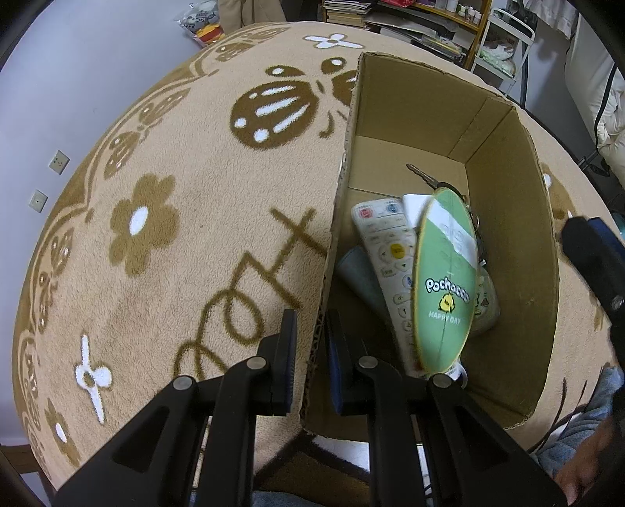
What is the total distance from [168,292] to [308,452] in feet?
0.65

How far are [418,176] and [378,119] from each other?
7.0 centimetres

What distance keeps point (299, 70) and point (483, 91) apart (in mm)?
249

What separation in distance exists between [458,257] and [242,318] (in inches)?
6.85

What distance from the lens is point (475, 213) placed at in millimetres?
195

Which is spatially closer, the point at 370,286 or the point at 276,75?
the point at 370,286

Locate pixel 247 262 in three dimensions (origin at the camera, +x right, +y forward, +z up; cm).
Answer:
(-5.4, 20.5, -0.7)

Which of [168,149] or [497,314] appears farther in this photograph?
[168,149]

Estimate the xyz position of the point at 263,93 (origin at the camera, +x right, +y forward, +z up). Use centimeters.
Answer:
(-5.9, 25.6, 20.8)

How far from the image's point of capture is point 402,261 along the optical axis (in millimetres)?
156

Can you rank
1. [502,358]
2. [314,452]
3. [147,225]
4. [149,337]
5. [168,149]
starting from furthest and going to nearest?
[168,149], [147,225], [149,337], [314,452], [502,358]

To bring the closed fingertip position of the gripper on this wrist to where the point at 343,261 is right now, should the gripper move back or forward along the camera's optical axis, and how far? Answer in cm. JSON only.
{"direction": "forward", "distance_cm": 4.6}

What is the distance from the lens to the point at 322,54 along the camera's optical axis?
28.2 cm

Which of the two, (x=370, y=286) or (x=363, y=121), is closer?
(x=370, y=286)

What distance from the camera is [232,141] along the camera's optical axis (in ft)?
0.78

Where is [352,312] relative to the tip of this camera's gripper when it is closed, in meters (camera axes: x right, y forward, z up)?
(0.034, 0.055, -0.011)

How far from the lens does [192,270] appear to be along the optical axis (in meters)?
0.20

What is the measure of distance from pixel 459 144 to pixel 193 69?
18.32 inches

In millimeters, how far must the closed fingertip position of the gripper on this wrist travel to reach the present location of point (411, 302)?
67

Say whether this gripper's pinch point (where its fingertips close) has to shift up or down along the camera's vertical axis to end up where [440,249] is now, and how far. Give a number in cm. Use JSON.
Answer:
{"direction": "up", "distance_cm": 3.9}

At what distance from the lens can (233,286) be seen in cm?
20.1

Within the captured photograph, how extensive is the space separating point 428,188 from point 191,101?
0.34m

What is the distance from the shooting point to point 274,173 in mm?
224

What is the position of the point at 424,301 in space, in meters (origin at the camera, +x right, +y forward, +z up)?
(0.072, 0.136, -0.029)

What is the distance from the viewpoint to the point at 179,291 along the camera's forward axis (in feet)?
0.66

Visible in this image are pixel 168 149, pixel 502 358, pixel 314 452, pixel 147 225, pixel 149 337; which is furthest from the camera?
pixel 168 149

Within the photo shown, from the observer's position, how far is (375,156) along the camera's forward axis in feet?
0.73
